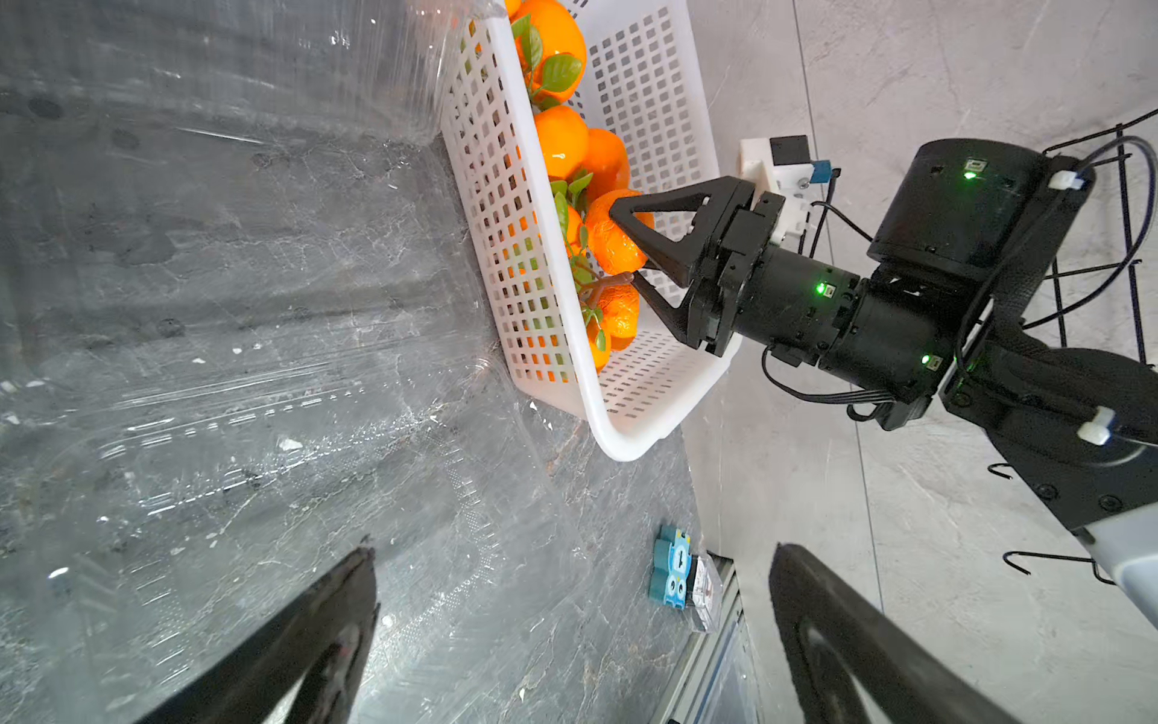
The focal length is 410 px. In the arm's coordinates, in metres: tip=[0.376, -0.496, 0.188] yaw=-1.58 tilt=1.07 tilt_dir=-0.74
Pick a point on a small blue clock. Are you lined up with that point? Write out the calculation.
Small blue clock: at (670, 568)
Spot straight below the gripper: (316, 513)
Error right in the image ≈ 0.335 m
Error up in the image ≈ -0.083 m
Image right, in the arm's axes = (cos(yaw), sin(yaw)) = (cos(-1.58), sin(-1.58)) = (-0.009, -1.000)
Image up, in the arm's axes = (-sin(yaw), cos(yaw)) = (1.000, -0.009)
Move = error right × image right + error up × image up = 0.335 × (-0.009, -1.000) + (-0.083) × (1.000, -0.009) = (-0.086, -0.334) m
Target = tip + move = (0.376, -0.496) + (-0.086, -0.334) = (0.290, -0.830) m
Distance to move = √((-0.086)² + (-0.334)²) = 0.345 m
Lined up (within 0.02 m)? 0.345 ≥ 0.02, so no
